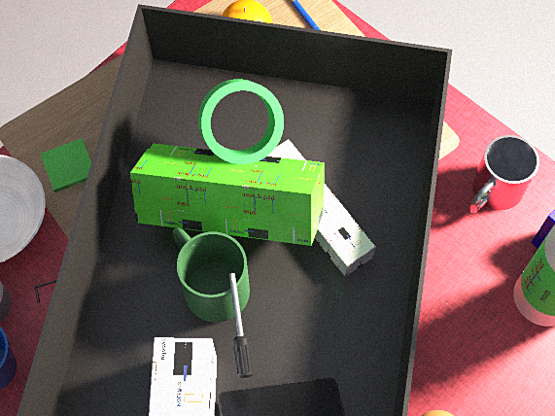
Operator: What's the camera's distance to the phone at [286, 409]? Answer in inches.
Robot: 41.7
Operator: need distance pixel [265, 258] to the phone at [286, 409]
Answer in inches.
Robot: 7.8
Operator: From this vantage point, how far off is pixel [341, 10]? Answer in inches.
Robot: 51.9
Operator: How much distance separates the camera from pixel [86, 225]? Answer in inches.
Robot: 43.0
